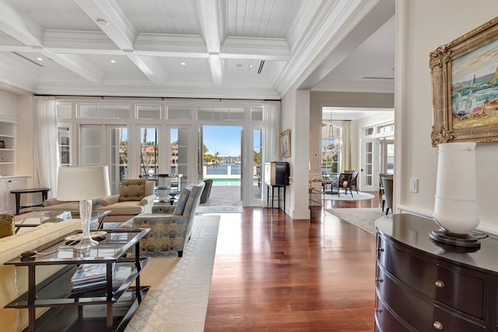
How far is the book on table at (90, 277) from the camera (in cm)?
202.0
